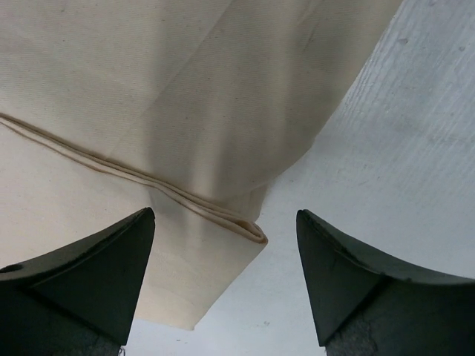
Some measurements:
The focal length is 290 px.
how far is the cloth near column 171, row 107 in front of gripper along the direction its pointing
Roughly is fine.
2 in along the approach axis.
